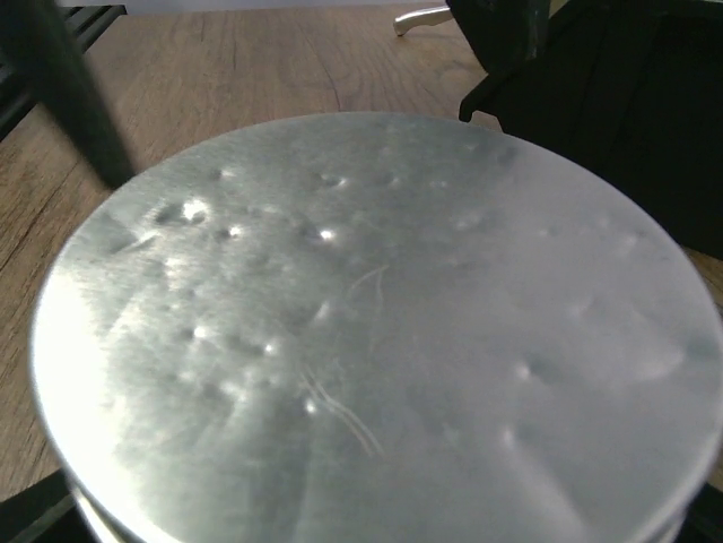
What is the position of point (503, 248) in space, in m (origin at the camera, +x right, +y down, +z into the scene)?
(0.019, -0.003, 0.059)

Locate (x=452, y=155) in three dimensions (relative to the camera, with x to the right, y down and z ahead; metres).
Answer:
(0.016, -0.020, 0.077)

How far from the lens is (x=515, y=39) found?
0.097 meters

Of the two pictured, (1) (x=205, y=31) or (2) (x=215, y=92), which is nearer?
(2) (x=215, y=92)

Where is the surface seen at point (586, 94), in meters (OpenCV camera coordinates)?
(0.079, -0.061, 0.151)

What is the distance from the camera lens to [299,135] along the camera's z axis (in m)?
0.081

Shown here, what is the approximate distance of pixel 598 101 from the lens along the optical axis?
0.490ft

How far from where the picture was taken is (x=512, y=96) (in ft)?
0.575

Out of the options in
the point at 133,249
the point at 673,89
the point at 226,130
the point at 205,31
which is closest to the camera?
the point at 133,249

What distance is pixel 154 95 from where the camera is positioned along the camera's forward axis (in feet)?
0.924

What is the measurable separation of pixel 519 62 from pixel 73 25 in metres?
0.486

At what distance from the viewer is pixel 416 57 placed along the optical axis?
0.339 m

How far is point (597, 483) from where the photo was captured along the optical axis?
0.116 ft

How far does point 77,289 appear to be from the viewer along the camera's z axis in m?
0.051

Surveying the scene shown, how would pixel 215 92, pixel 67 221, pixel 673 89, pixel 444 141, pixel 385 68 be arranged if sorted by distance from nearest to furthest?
1. pixel 444 141
2. pixel 673 89
3. pixel 67 221
4. pixel 215 92
5. pixel 385 68

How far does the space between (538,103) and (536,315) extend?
0.476 ft

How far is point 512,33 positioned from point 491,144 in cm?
3.6

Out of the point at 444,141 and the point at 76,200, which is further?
the point at 76,200

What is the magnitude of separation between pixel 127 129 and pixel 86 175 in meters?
0.051

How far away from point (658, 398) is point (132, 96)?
12.61 inches

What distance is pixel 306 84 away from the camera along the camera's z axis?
29.5 centimetres

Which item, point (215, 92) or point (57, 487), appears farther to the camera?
point (215, 92)

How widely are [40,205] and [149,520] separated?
7.96 inches
